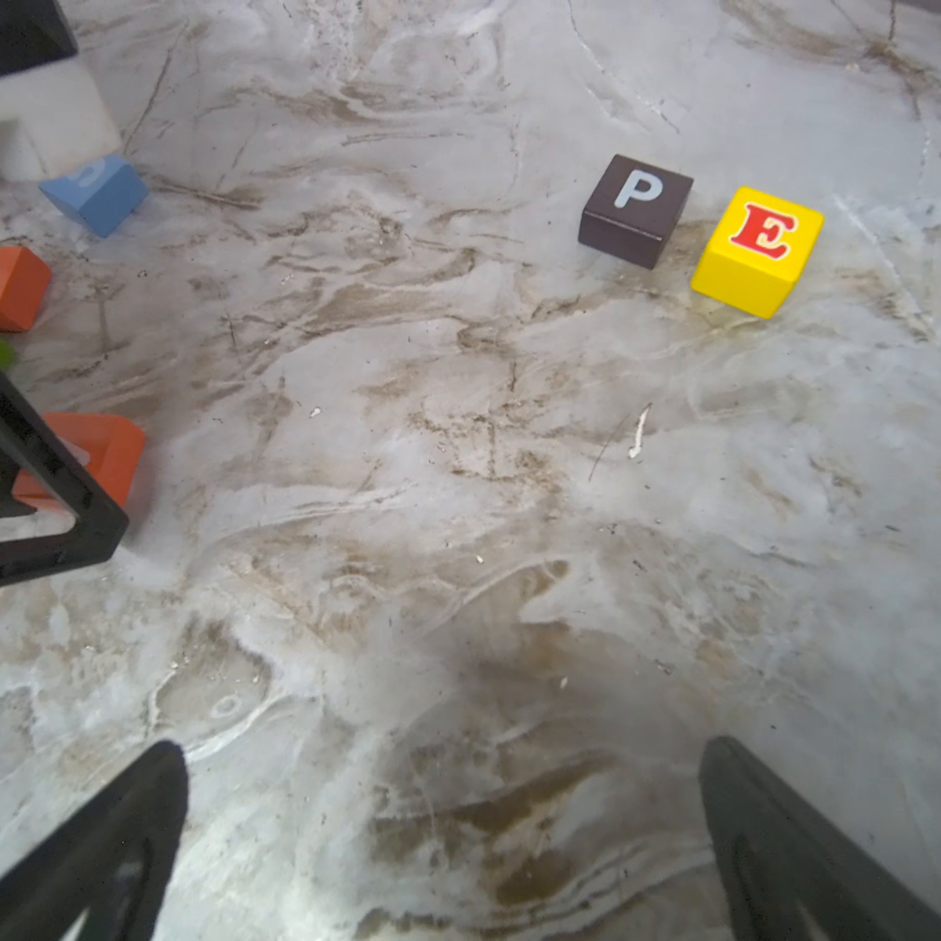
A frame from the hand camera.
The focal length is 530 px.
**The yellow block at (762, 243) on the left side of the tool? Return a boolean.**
false

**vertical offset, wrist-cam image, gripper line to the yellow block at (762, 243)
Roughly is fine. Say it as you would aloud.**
up seventy-two millimetres

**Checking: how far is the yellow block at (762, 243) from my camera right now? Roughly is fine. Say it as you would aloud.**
one hundred sixty-nine millimetres

